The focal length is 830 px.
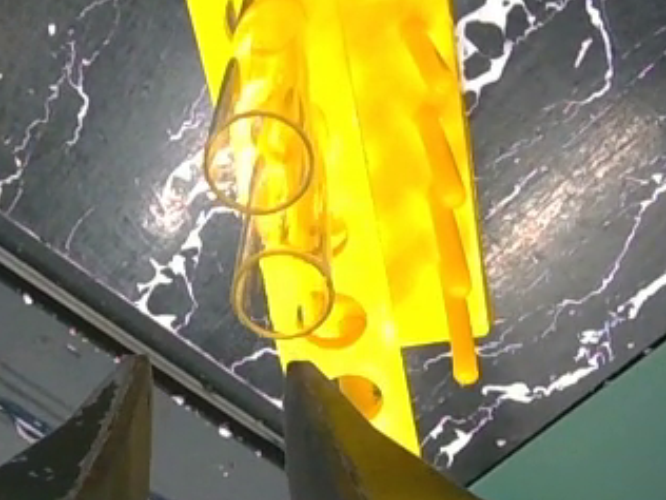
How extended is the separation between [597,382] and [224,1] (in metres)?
0.257

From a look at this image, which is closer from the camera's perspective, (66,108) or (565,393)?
(66,108)

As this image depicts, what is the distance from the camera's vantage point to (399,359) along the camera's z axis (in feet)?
0.880

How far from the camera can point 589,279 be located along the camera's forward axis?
361 mm

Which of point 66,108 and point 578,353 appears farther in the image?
point 578,353

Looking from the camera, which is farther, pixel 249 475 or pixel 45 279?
pixel 249 475

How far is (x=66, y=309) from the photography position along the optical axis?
14.39 inches

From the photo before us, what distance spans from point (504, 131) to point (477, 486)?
18.1 centimetres

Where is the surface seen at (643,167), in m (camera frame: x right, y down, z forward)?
(0.119, -0.032, 0.338)

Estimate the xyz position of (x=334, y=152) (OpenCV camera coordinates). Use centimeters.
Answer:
(0.0, -2.7, 23.5)

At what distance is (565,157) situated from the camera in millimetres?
335

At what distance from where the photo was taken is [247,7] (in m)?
0.213

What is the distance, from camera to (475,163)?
1.100 ft

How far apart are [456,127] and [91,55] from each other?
0.462 feet

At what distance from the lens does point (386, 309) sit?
259 millimetres

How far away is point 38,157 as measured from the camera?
1.082 ft

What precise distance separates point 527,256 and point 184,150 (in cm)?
14.8

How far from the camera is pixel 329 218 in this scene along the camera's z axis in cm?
24.4

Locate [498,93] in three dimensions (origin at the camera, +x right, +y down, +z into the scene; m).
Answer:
(0.061, -0.059, 0.322)

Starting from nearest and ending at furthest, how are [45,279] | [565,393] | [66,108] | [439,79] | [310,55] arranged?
1. [310,55]
2. [439,79]
3. [66,108]
4. [45,279]
5. [565,393]

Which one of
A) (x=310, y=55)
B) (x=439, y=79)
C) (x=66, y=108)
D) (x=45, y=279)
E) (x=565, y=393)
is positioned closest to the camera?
(x=310, y=55)

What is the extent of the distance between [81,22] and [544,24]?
0.171 metres

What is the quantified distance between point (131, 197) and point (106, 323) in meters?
0.067
